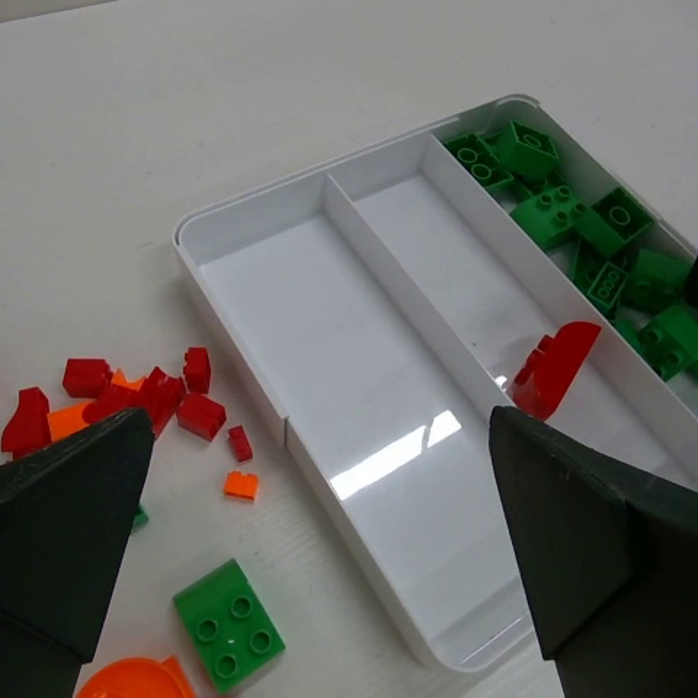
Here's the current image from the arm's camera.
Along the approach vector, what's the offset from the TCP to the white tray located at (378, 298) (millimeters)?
163mm
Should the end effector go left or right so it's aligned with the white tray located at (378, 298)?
right
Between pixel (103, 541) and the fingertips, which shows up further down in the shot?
pixel (103, 541)
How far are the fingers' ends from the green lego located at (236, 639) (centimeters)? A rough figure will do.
14cm
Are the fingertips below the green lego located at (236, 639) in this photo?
no
